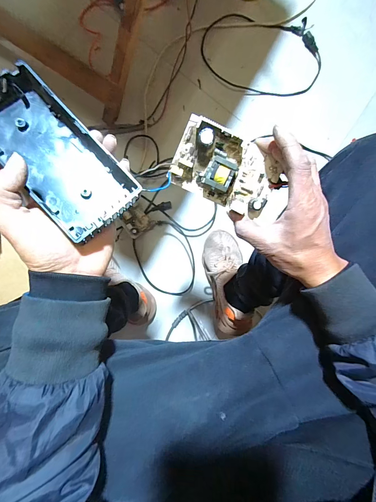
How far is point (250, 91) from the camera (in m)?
0.753
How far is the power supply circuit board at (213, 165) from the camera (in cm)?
31.6
